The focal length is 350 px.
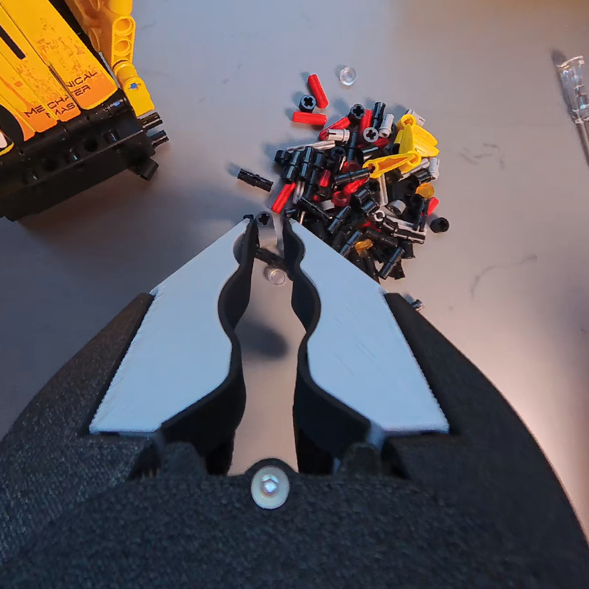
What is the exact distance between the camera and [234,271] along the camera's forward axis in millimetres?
102

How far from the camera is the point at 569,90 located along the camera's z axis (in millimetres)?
185

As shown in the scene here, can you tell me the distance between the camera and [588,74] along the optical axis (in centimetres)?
19.0

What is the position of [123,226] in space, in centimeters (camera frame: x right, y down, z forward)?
(-7.5, -3.0, 14.8)

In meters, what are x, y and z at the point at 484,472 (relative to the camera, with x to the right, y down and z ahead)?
(0.030, 0.028, 0.062)

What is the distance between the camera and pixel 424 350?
0.08 metres

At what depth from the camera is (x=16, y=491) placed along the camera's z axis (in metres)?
0.06

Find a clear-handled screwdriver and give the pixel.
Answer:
(580,106)

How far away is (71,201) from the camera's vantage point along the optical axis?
0.14m

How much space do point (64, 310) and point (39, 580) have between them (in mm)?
122

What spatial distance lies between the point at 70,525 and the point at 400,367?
2.43 inches

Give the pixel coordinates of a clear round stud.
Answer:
(275, 276)

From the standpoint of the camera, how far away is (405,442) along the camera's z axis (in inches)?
2.59

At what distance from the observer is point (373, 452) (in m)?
0.06

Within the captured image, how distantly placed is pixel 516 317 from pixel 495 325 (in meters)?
0.01

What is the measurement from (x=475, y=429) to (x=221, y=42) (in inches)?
7.10
